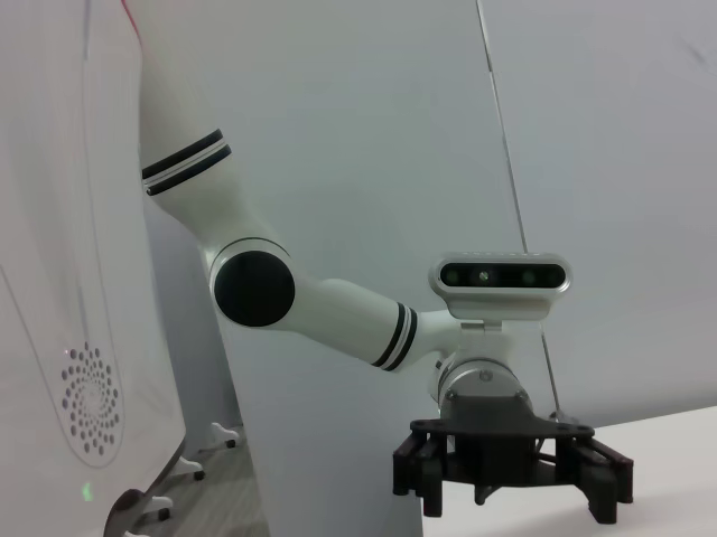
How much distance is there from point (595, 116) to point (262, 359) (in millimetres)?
497

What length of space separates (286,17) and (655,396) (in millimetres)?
640

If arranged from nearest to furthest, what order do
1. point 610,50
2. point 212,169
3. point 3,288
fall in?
point 3,288, point 212,169, point 610,50

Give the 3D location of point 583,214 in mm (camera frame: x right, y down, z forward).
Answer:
(260, -67, 816)

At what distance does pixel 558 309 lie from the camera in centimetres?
83.4

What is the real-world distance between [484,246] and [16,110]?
65.0 cm

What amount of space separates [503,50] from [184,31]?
37.9 centimetres

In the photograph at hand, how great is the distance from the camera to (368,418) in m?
0.856

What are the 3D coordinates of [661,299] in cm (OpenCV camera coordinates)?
(35.4, 3.5, 82.1)

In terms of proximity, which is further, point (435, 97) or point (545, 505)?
point (435, 97)

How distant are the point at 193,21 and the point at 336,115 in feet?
0.664

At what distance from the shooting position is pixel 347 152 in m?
0.823

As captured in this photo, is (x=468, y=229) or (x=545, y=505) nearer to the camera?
(x=545, y=505)

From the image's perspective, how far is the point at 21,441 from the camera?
206 millimetres

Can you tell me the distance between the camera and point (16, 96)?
23.7 cm

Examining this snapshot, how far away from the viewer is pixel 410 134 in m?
0.817

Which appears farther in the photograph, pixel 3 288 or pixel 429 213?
pixel 429 213

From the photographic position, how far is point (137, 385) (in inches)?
11.48

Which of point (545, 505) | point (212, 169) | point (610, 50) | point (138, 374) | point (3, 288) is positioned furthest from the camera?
point (610, 50)

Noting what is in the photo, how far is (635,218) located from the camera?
2.665 feet

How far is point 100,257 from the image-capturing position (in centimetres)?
27.9

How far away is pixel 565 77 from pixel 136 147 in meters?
0.596

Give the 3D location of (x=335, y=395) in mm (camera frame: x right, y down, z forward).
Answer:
(-38, 158, 854)
